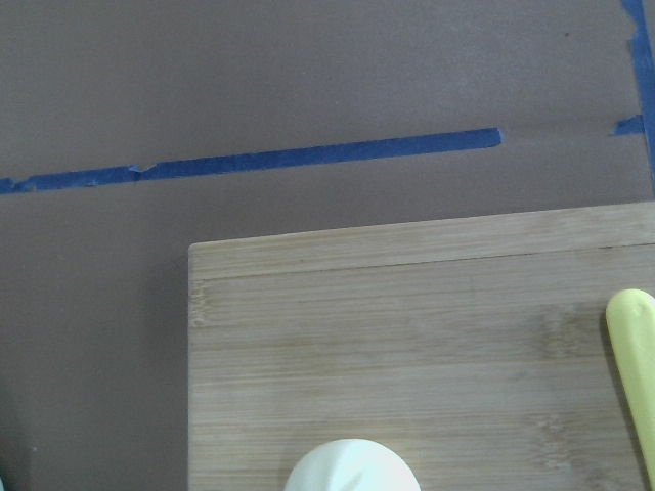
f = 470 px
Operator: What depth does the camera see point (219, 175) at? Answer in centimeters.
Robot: Approx. 26.1 centimeters
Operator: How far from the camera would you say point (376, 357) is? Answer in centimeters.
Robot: Approx. 21.5 centimeters
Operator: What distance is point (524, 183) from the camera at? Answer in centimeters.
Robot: Approx. 23.6 centimeters
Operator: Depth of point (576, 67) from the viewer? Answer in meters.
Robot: Approx. 0.242 meters
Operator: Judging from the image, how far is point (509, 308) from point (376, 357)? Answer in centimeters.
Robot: Approx. 6.3 centimeters
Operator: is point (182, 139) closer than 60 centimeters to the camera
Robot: Yes
